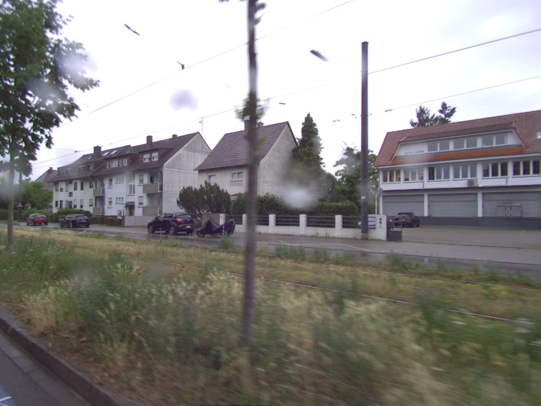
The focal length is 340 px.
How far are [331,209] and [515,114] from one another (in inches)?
1263

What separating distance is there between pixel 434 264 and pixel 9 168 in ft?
35.0

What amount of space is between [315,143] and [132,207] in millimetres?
25685

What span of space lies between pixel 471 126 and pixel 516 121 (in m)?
4.25

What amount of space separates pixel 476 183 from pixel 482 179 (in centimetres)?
88

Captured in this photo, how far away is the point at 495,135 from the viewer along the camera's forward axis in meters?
38.4

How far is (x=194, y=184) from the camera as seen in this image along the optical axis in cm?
4370

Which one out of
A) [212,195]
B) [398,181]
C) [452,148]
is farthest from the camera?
[398,181]

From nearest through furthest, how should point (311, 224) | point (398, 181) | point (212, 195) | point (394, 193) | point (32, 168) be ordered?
point (32, 168), point (311, 224), point (212, 195), point (394, 193), point (398, 181)

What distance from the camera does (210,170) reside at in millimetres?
35016

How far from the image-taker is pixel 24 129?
6875 millimetres

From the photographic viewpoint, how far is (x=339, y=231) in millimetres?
21004

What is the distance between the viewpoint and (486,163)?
38732 millimetres

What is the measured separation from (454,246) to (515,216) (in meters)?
25.6

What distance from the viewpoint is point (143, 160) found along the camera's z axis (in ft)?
142

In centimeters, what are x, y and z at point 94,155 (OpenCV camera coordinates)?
(-3001, -791, 5536)

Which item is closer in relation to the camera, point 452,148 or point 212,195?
point 212,195

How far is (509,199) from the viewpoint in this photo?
124 feet

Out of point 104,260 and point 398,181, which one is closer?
point 104,260

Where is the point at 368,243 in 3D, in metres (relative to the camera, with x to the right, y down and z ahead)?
(5.13, 2.06, 18.34)

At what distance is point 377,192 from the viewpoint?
19.8 meters

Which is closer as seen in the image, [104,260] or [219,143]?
[104,260]

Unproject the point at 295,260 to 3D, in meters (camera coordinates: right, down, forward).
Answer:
(0.80, 1.87, 11.47)
